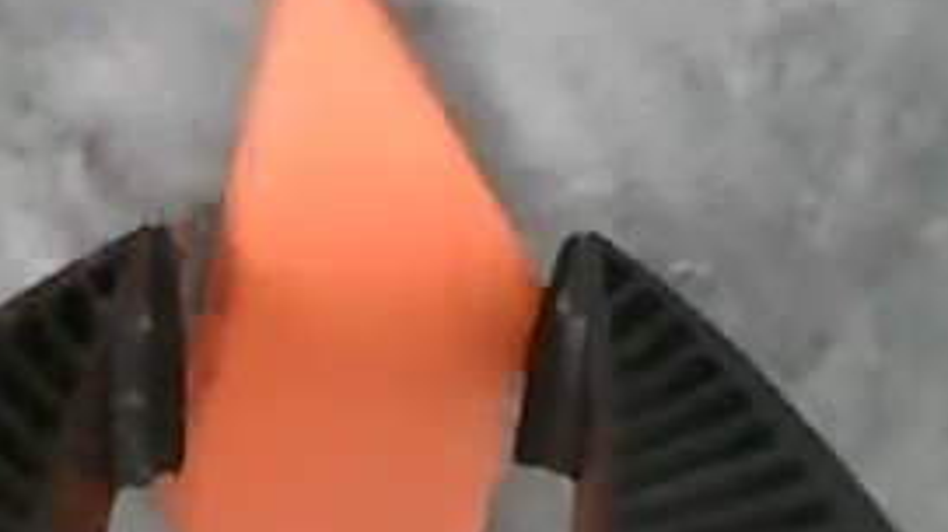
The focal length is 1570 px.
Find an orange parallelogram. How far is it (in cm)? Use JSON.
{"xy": [372, 295], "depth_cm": 12.4}
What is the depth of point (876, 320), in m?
0.140
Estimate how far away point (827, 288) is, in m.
0.139
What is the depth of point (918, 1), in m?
0.134
